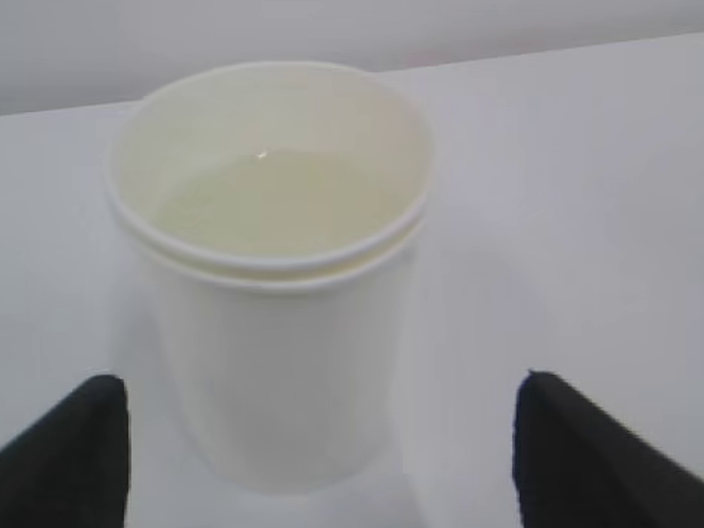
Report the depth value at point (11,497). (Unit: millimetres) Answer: It's roughly 78 mm from the lens.
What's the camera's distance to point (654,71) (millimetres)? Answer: Roughly 366 mm.
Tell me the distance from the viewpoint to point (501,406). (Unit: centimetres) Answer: Looks like 20.4 cm.
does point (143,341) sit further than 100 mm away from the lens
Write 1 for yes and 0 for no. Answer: 1
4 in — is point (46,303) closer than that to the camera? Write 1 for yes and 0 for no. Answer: 0
